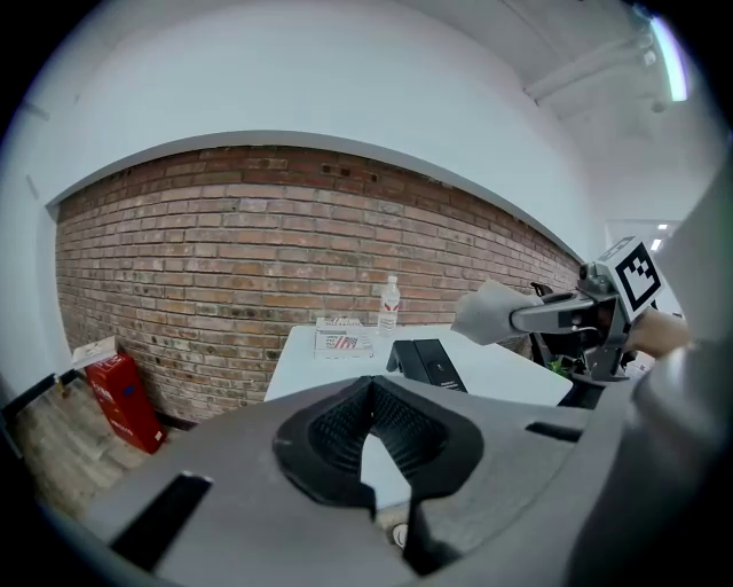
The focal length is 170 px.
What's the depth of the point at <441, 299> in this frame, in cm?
82cm
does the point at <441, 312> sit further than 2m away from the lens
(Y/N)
N
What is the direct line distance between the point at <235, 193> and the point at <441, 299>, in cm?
102cm
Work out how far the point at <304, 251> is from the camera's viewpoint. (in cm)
62cm
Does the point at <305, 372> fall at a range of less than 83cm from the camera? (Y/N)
Y
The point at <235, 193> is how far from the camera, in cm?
51cm
